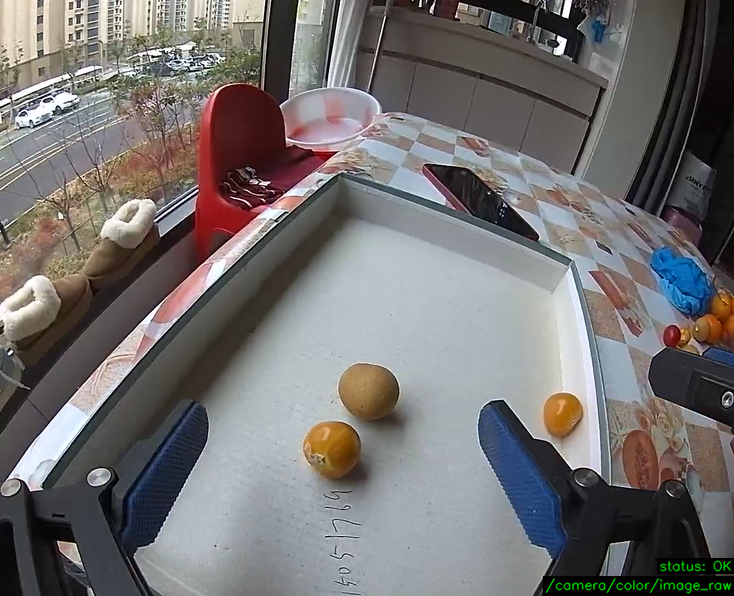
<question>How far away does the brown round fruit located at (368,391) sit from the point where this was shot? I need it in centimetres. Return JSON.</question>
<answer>{"result_cm": 14.5}</answer>
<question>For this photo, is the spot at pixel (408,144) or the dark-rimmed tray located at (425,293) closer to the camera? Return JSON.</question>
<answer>{"result": "dark-rimmed tray located at (425,293)"}</answer>
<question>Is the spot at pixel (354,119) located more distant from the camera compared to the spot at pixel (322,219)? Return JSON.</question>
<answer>{"result": true}</answer>
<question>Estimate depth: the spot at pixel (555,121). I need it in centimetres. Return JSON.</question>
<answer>{"result_cm": 134.5}</answer>
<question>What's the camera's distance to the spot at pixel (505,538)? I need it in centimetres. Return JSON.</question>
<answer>{"result_cm": 12.5}</answer>
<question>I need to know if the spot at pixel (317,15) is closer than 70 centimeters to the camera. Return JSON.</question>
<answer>{"result": false}</answer>
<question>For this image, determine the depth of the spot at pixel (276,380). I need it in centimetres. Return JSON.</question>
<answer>{"result_cm": 16.6}</answer>
